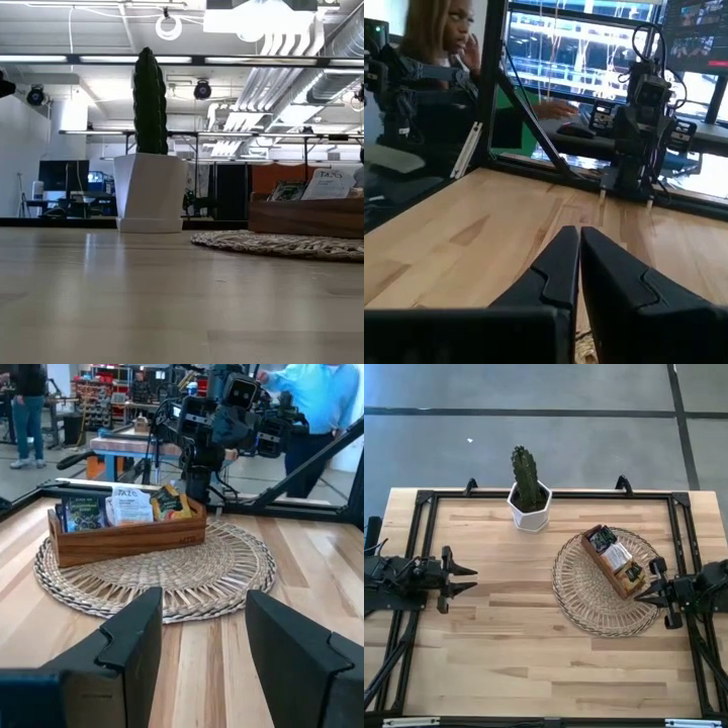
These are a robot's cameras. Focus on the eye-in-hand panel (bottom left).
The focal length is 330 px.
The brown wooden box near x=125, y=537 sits 408 mm from the gripper's fingertips.
